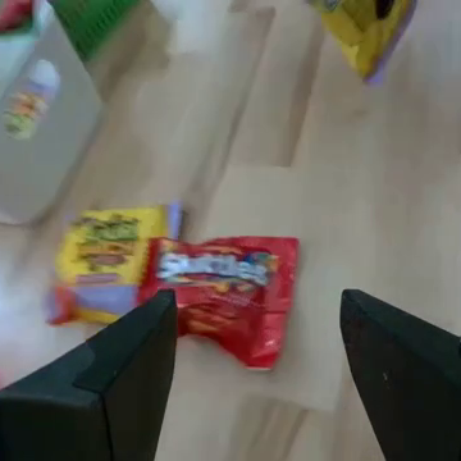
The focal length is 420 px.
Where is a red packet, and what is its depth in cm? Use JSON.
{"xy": [228, 275], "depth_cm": 20.9}
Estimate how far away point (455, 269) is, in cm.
19.1
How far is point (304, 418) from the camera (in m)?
0.180
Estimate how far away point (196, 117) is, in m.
0.293
